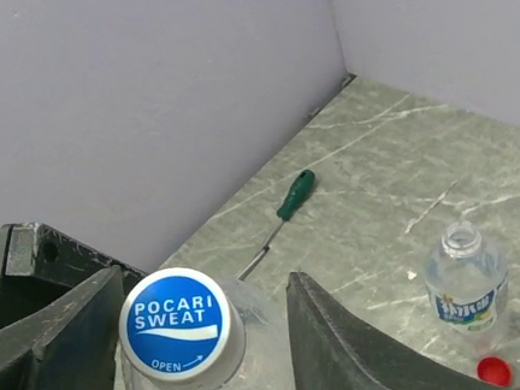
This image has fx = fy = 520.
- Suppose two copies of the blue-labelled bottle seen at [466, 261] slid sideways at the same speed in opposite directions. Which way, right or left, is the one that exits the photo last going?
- Left.
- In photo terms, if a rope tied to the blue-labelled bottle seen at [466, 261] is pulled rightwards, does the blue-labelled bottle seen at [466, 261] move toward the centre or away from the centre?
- Away from the centre.
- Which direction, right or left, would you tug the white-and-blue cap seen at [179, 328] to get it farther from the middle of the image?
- Left.
